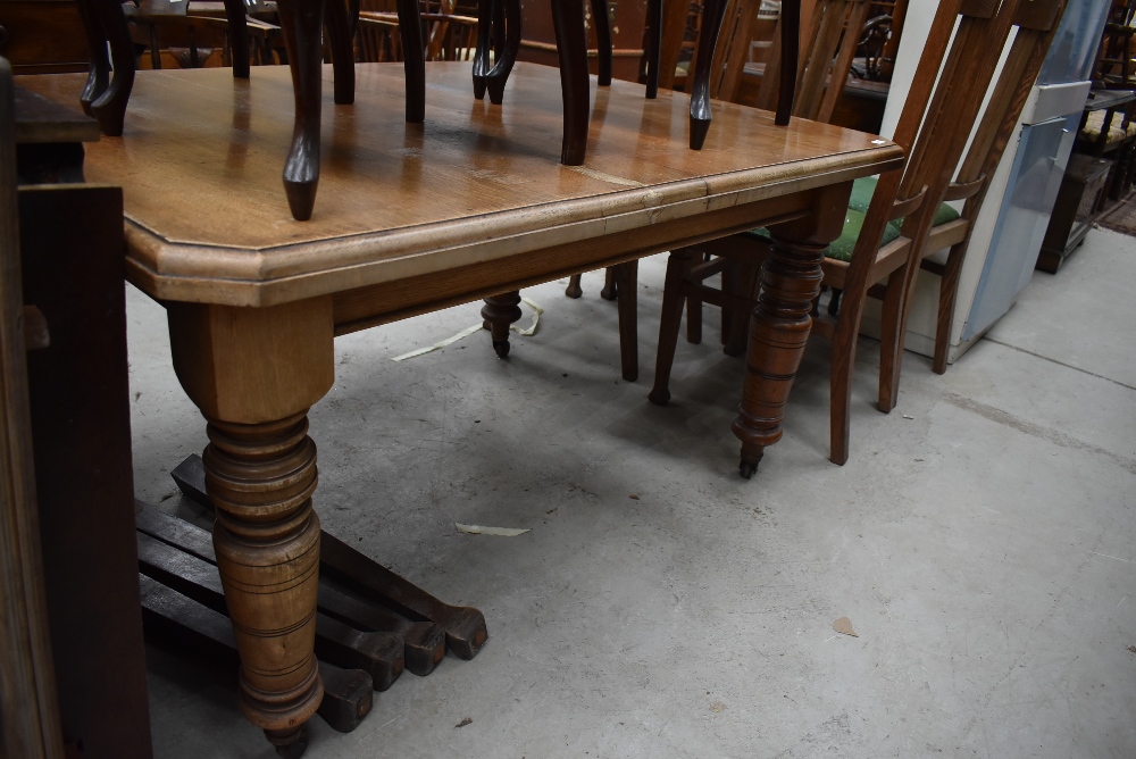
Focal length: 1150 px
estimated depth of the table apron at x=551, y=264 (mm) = 2041
